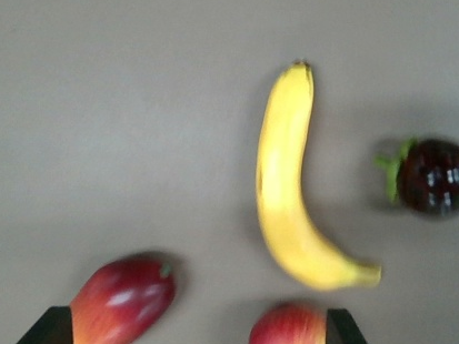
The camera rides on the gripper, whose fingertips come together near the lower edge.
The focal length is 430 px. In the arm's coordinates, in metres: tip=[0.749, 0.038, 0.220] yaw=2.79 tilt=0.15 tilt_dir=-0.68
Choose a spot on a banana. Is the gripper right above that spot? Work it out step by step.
Banana: at (297, 245)
Going straight down, the gripper lands at: (250, 228)
Error right in the image: about 0.041 m
Error up in the image: about -0.006 m
Image right, in the arm's axes = (cos(yaw), sin(yaw)) = (cos(2.79), sin(2.79)) = (-0.939, 0.344)
Image up, in the arm's axes = (-sin(yaw), cos(yaw)) = (-0.344, -0.939)
Move = error right * image right + error up * image up = 0.041 * (-0.939, 0.344) + (-0.006) * (-0.344, -0.939) = (-0.036, 0.020) m
Goal = tip + move = (0.749, 0.038) + (-0.036, 0.020) = (0.713, 0.058) m
Length of the move = sqrt((-0.036)^2 + 0.020^2) = 0.041 m
Lined up (within 0.02 m)? 0.041 >= 0.02, so no
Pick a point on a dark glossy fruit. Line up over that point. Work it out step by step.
Dark glossy fruit: at (430, 174)
Going straight down, the gripper lands at: (250, 228)
Error right in the image: about 0.135 m
Error up in the image: about 0.050 m
Image right, in the arm's axes = (cos(yaw), sin(yaw)) = (cos(2.79), sin(2.79)) = (-0.939, 0.344)
Image up, in the arm's axes = (-sin(yaw), cos(yaw)) = (-0.344, -0.939)
Move = error right * image right + error up * image up = 0.135 * (-0.939, 0.344) + 0.050 * (-0.344, -0.939) = (-0.144, -0.001) m
Goal = tip + move = (0.749, 0.038) + (-0.144, -0.001) = (0.605, 0.037) m
Length of the move = sqrt((-0.144)^2 + (-0.001)^2) = 0.144 m
Lined up before the move (within 0.02 m)? 0.144 >= 0.02, so no
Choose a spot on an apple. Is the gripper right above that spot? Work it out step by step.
Apple: at (287, 340)
Going straight down, the gripper lands at: (250, 228)
Error right in the image: about 0.032 m
Error up in the image: about -0.073 m
Image right, in the arm's axes = (cos(yaw), sin(yaw)) = (cos(2.79), sin(2.79)) = (-0.939, 0.344)
Image up, in the arm's axes = (-sin(yaw), cos(yaw)) = (-0.344, -0.939)
Move = error right * image right + error up * image up = 0.032 * (-0.939, 0.344) + (-0.073) * (-0.344, -0.939) = (-0.005, 0.080) m
Goal = tip + move = (0.749, 0.038) + (-0.005, 0.080) = (0.744, 0.118) m
Length of the move = sqrt((-0.005)^2 + 0.080^2) = 0.080 m
Lined up (within 0.02 m)? 0.080 >= 0.02, so no
